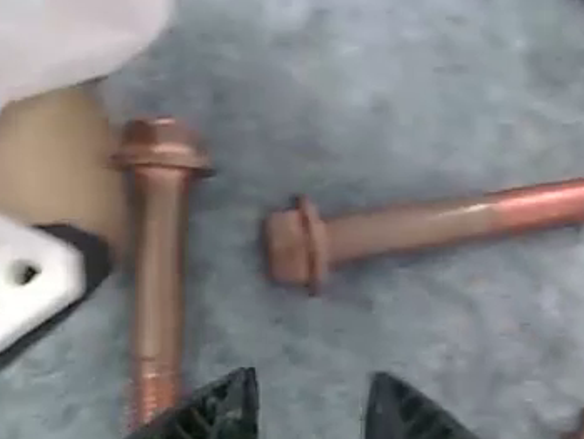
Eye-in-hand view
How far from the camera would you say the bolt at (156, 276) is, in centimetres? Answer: About 15.0 centimetres.
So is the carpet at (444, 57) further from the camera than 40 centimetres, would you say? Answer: no
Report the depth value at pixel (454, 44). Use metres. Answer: Roughly 0.176 metres.
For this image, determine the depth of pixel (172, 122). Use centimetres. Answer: The depth is 15.5 centimetres.
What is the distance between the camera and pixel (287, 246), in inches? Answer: Roughly 6.2 inches.
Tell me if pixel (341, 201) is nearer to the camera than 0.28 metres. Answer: yes
